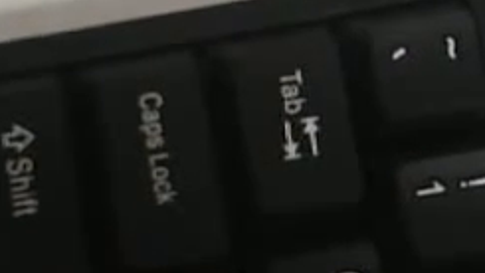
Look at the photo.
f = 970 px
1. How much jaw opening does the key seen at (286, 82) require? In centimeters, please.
1.5 cm
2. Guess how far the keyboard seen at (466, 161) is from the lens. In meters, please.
0.130 m
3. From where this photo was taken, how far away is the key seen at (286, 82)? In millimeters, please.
132 mm
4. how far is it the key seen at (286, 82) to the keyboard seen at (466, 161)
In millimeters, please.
26 mm
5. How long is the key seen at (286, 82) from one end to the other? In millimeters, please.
24 mm
